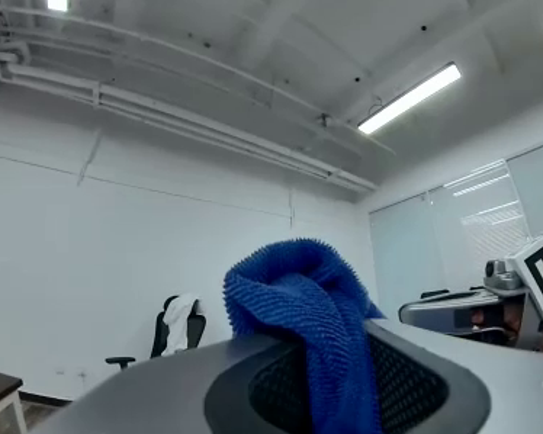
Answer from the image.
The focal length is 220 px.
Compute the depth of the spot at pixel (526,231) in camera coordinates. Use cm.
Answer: Around 128.4 cm.
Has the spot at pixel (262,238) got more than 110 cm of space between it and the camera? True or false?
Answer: True.
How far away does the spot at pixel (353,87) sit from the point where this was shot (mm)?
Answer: Around 2617 mm.
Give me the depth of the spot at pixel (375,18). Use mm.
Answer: Around 1671 mm.
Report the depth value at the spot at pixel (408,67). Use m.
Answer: Around 1.925 m.
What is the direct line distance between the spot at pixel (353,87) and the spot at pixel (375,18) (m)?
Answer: Around 1.017 m.
